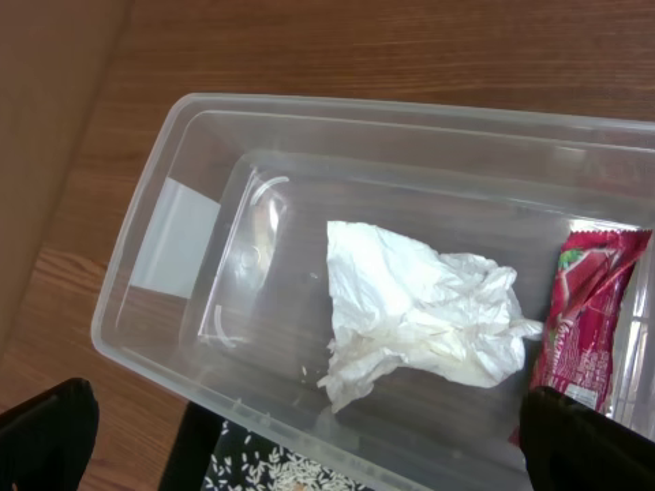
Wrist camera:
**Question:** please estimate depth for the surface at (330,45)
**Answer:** 405 millimetres.

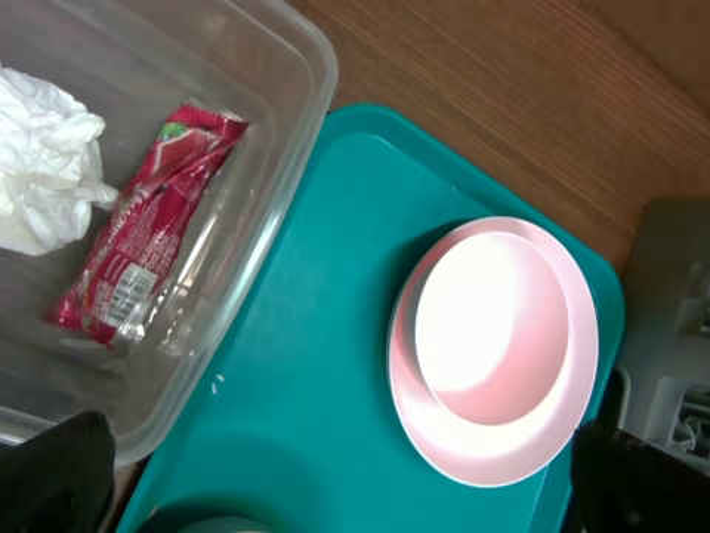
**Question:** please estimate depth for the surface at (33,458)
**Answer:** 71 millimetres.

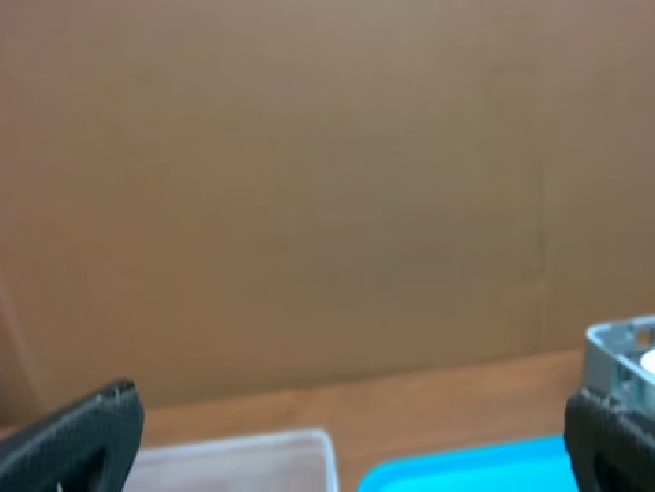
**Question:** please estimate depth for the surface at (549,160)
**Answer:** 606 millimetres.

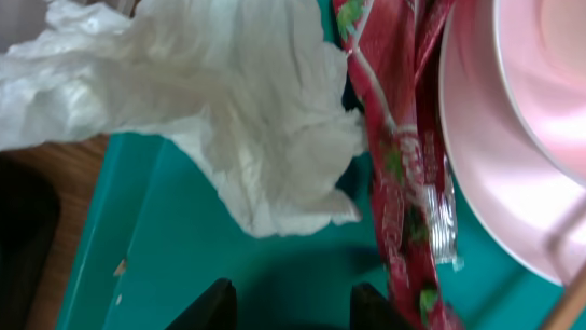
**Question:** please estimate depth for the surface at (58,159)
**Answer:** 154 millimetres.

